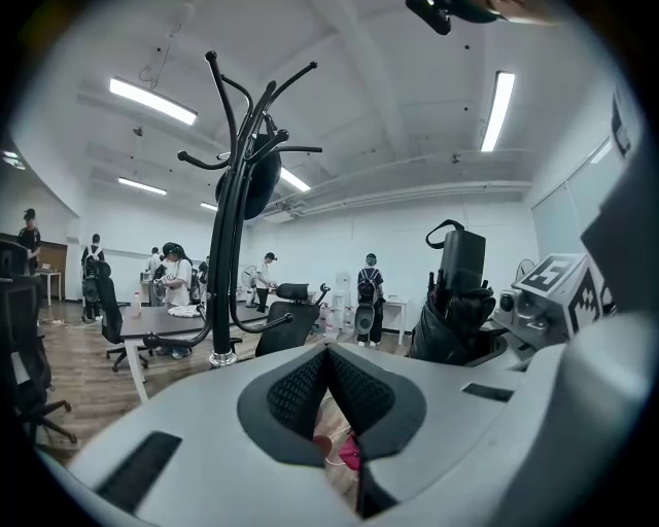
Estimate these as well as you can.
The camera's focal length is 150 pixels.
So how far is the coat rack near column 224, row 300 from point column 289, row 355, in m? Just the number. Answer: 0.236
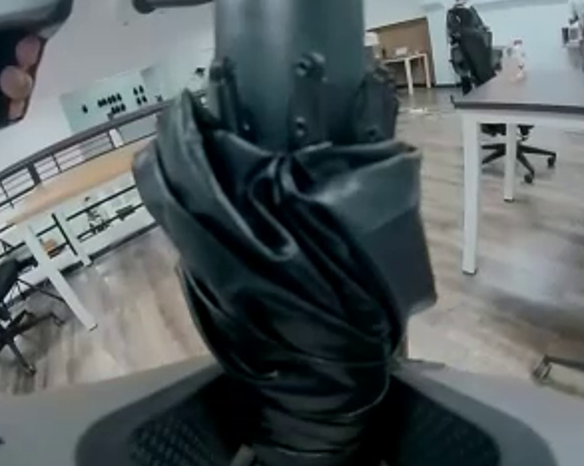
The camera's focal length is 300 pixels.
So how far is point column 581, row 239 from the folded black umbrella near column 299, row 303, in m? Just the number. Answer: 1.796
